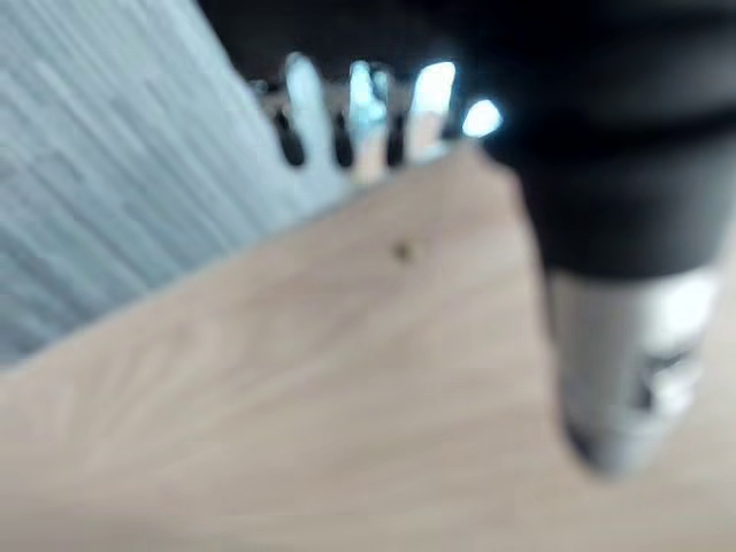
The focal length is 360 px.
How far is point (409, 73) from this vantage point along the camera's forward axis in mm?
73

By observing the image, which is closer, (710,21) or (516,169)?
(710,21)

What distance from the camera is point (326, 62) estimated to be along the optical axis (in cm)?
7.2

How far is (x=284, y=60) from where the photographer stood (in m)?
0.074

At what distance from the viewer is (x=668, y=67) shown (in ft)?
0.158

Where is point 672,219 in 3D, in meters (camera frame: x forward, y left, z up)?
(0.075, -0.062, 0.016)

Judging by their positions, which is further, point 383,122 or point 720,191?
point 383,122

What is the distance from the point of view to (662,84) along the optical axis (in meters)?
0.050

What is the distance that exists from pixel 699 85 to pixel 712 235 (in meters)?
0.046

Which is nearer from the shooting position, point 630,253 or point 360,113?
point 630,253

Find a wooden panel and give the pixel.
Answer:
[288, 391]

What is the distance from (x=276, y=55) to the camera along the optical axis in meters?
0.073

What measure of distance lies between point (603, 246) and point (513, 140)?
0.114ft

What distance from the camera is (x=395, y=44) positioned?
65 millimetres

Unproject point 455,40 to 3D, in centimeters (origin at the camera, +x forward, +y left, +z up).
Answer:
(5.8, -1.3, 4.1)

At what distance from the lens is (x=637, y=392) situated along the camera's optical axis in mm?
116

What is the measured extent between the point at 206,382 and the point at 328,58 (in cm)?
20.9

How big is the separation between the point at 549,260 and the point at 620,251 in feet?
0.057
